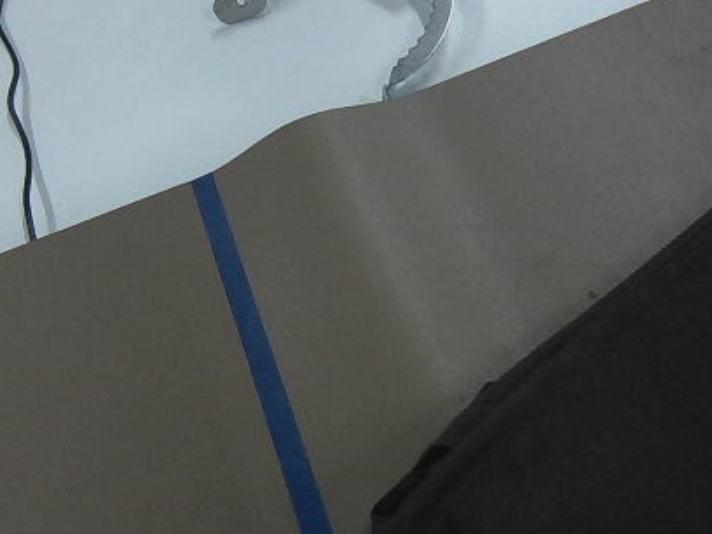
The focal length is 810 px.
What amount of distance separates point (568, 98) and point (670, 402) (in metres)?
0.13

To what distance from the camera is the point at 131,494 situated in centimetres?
28.6

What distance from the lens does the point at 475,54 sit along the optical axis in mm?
490

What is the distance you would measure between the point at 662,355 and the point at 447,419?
0.08 m

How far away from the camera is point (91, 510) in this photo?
28.6cm

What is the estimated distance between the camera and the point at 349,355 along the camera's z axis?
0.977 ft

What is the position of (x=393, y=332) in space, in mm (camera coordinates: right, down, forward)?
(14, 24, 299)

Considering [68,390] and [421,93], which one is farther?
[421,93]

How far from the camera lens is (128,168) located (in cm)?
48.9

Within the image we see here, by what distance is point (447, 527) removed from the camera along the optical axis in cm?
25.8

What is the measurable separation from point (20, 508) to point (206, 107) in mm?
282

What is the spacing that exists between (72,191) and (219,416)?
0.25 m

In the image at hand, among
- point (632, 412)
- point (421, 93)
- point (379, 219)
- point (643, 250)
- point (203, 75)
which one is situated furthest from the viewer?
point (203, 75)

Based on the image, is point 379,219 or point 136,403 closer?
point 136,403

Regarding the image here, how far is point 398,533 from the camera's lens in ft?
0.85

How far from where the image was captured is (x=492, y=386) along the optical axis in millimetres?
280

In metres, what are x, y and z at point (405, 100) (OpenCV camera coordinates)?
(0.021, -0.072, 0.347)

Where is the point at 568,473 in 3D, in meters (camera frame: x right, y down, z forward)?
(0.068, 0.066, 0.262)

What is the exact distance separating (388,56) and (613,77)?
0.624 ft

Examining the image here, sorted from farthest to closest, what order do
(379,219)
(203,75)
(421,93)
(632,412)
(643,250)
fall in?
(203,75)
(421,93)
(379,219)
(643,250)
(632,412)

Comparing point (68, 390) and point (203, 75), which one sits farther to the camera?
point (203, 75)

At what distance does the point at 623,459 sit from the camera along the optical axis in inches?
10.33

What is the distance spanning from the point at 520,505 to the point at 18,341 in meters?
0.20
